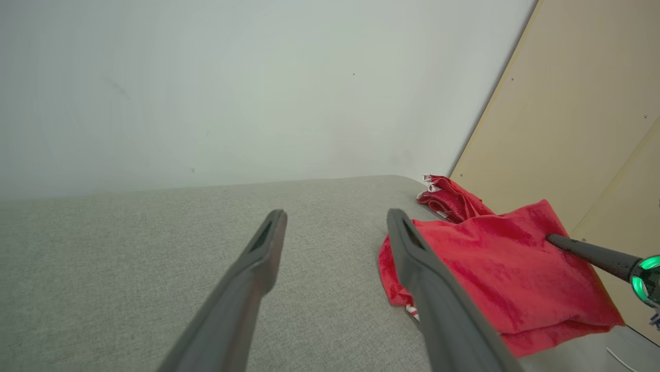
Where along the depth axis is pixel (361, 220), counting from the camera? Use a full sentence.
Measured from the camera, pixel (361, 220) is 362 mm away.
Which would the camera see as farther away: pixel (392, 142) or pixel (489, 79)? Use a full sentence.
Depth comparison of pixel (392, 142) and pixel (489, 79): the farther is pixel (489, 79).
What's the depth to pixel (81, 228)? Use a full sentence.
Pixel (81, 228) appears at a camera distance of 225 mm.
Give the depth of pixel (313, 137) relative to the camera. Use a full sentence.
Pixel (313, 137) appears at a camera distance of 741 mm.
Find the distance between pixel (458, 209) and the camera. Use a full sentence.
The camera is separated from pixel (458, 209) by 427 mm.
